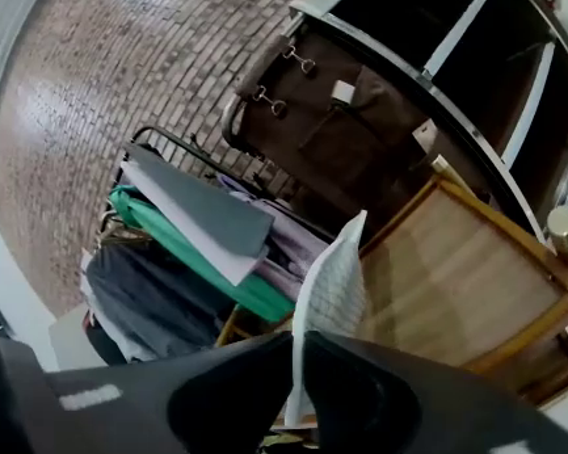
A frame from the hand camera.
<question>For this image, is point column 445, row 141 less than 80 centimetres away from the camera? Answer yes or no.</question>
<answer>yes</answer>
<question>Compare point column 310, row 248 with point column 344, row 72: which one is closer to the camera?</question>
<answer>point column 344, row 72</answer>
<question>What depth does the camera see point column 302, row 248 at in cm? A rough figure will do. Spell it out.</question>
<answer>fifty-three centimetres</answer>
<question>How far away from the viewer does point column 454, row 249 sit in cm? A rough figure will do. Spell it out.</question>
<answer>nineteen centimetres</answer>
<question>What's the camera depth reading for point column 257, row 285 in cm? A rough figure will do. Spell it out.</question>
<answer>fifty-three centimetres</answer>
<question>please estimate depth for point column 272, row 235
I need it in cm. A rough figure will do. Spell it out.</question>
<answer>fifty-eight centimetres</answer>
